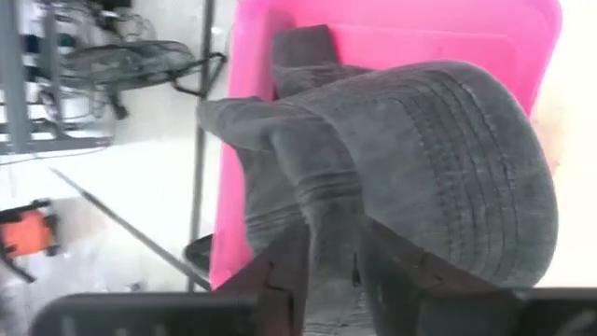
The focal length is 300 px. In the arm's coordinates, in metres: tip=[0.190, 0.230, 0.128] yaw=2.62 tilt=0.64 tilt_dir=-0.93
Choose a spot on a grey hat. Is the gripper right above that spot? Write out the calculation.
Grey hat: pixel (398, 146)
Where the gripper would land: (358, 210)
Error right in the picture ≈ 0.011 m
Error up in the picture ≈ 0.027 m
Picture right, in the arm's axes = (cos(yaw), sin(yaw)) = (cos(2.62), sin(2.62)) = (-0.867, 0.498)
Picture up, in the arm's axes = (-sin(yaw), cos(yaw)) = (-0.498, -0.867)
Move = error right × picture right + error up × picture up = 0.011 × (-0.867, 0.498) + 0.027 × (-0.498, -0.867) = (-0.023, -0.018) m
Target = tip + move = (0.190, 0.230) + (-0.023, -0.018) = (0.167, 0.212) m
Distance to move = √((-0.023)² + (-0.018)²) = 0.029 m
Lined up (within 0.02 m)? 0.029 ≥ 0.02, so no
